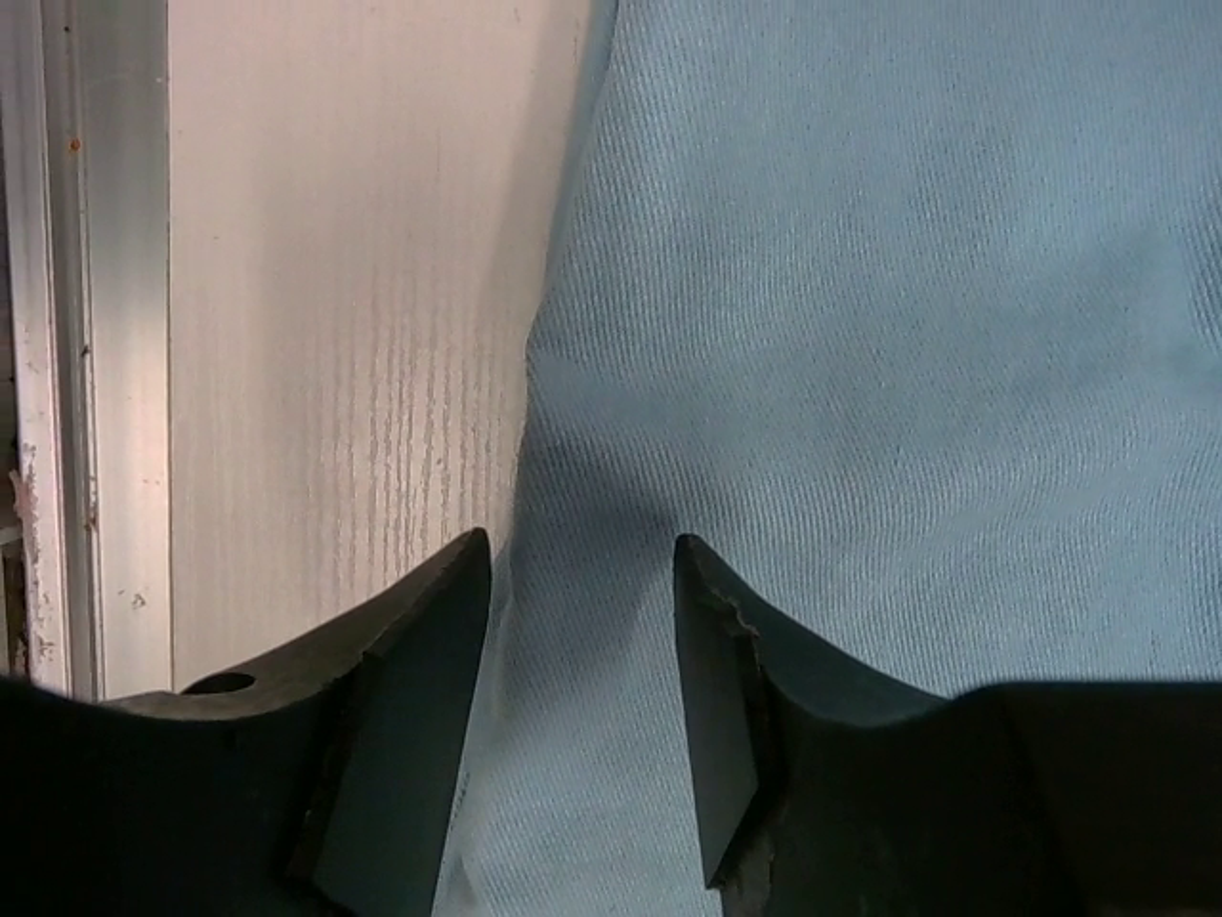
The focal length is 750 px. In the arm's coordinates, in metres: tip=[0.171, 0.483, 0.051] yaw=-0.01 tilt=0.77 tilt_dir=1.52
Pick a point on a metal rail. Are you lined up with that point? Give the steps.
Metal rail: pixel (58, 383)
Where the gripper would land if lowered vertically: (580, 539)
Gap right in the picture ≈ -0.130 m
Gap up in the picture ≈ 0.033 m
Picture right, in the arm's axes = (cos(yaw), sin(yaw)) = (cos(-0.01), sin(-0.01)) = (1.000, -0.010)
Picture up, in the arm's axes = (-sin(yaw), cos(yaw)) = (0.010, 1.000)
Move = gap right × picture right + gap up × picture up = -0.130 × (1.000, -0.010) + 0.033 × (0.010, 1.000) = (-0.130, 0.034) m
New position = tip + move = (0.171, 0.483) + (-0.130, 0.034) = (0.041, 0.517) m
Distance to move = √((-0.130)² + 0.034²) = 0.134 m
Lined up (within 0.02 m)? 0.134 ≥ 0.02, so no
